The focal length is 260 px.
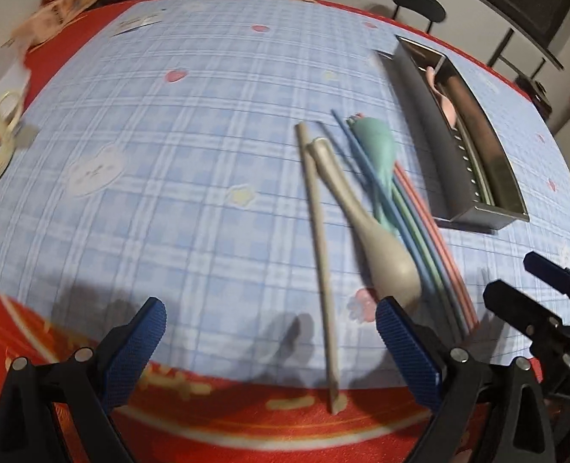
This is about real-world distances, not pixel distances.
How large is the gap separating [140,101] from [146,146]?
68 millimetres

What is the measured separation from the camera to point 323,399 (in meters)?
0.140

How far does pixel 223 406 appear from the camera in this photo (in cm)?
13.1

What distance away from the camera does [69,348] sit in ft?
0.410

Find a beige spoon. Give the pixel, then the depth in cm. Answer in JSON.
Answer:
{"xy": [382, 252], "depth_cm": 17.0}

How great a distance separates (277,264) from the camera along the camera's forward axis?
0.171 meters

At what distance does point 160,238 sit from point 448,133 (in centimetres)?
25.5

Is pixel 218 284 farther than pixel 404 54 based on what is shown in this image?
No

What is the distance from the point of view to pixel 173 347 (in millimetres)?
141

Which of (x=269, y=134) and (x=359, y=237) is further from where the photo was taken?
(x=269, y=134)

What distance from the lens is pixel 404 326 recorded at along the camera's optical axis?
0.285ft

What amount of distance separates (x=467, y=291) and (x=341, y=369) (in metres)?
0.121

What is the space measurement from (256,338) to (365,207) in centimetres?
12.4

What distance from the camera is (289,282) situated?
0.548 ft

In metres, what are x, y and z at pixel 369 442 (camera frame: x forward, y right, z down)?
(0.129, 0.060, 0.143)

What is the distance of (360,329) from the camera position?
0.161 meters

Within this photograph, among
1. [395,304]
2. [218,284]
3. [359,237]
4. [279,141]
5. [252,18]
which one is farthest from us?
[252,18]

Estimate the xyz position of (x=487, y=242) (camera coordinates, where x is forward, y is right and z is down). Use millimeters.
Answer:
(203, 200, 11)
